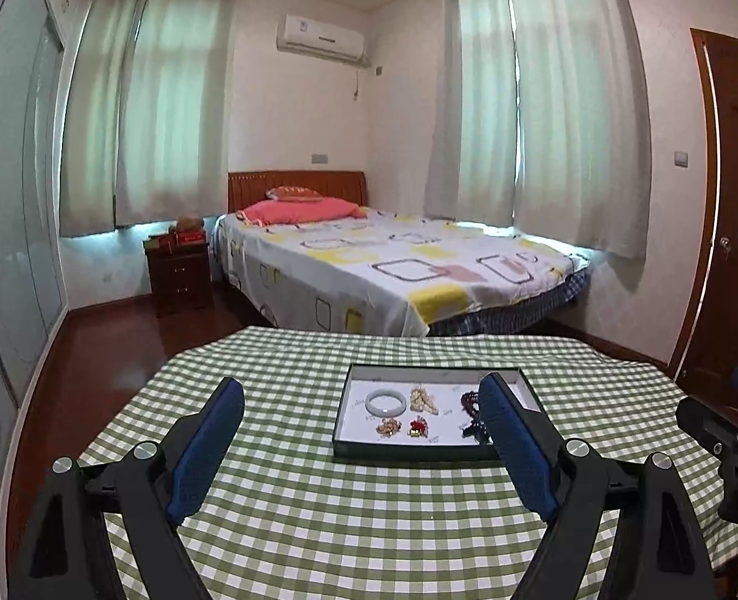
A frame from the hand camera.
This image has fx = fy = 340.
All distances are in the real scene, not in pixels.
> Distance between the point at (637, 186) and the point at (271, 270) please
Estimated: 1.954 m.
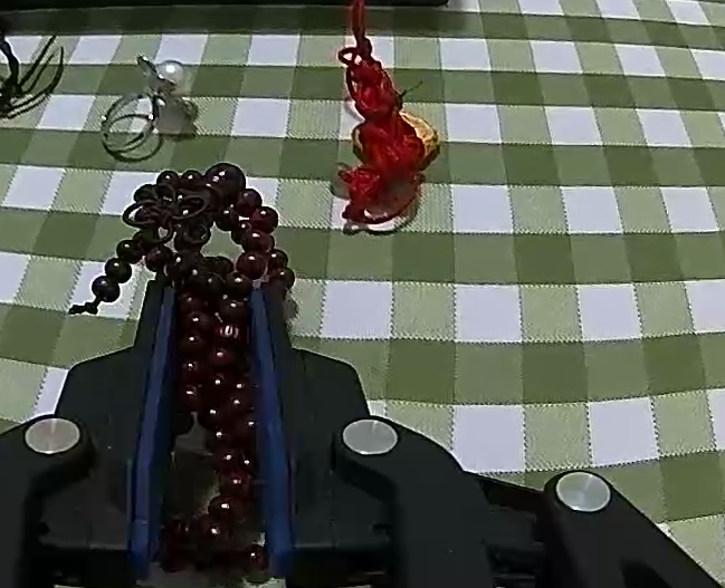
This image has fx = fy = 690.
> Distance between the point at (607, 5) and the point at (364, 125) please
Estimated: 0.112 m.
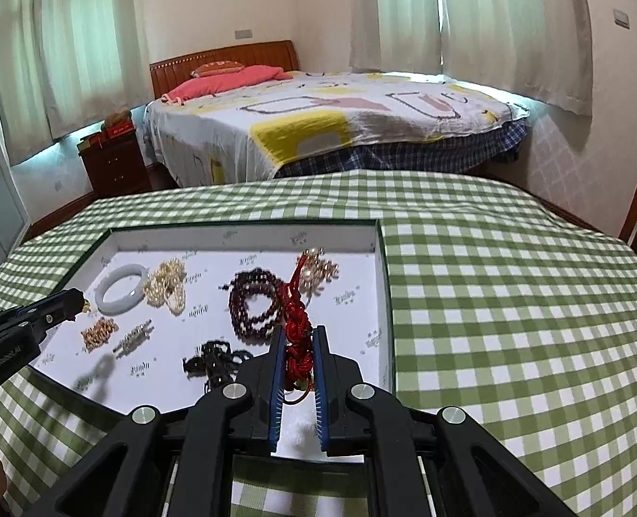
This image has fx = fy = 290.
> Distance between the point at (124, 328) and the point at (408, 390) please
Estimated: 0.245 m.
